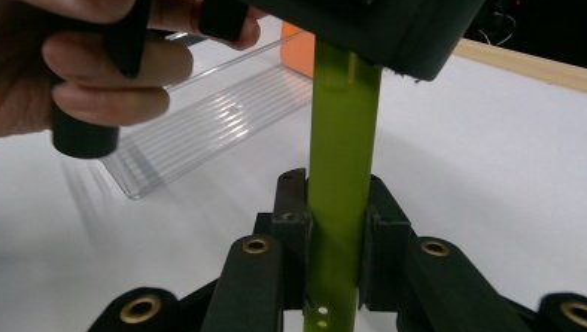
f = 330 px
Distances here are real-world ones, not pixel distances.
The point at column 161, row 241 and the point at column 303, row 237: distance? 7.1 in
quick q: the point at column 389, row 216 under 4.5 in from the cam? yes
Identify whichever of the point at column 303, row 237 and the point at column 161, row 241 lies farther from the camera. The point at column 161, row 241 is more distant.
